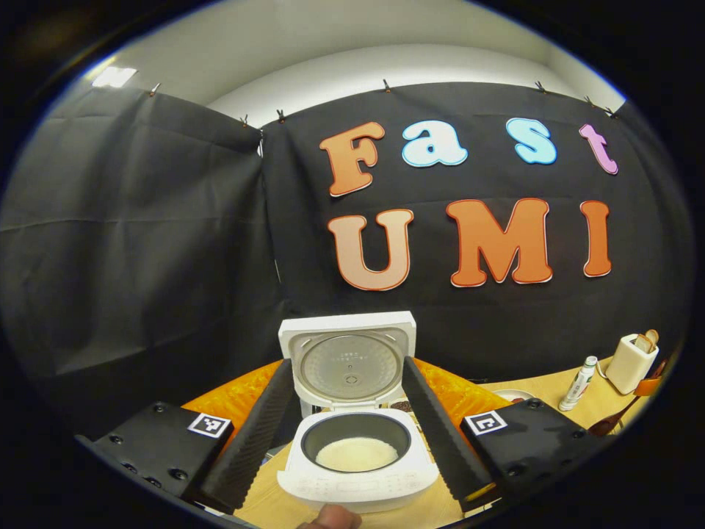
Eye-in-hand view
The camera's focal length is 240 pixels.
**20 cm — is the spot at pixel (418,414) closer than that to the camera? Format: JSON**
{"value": true}

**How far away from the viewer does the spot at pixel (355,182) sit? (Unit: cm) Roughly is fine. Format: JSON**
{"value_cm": 85}

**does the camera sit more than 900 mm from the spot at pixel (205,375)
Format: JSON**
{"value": false}

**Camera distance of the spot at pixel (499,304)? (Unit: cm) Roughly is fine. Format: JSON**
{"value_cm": 62}

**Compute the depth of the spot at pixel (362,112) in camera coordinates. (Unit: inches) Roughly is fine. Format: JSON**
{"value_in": 32}

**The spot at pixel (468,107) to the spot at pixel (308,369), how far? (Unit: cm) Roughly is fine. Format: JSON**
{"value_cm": 105}

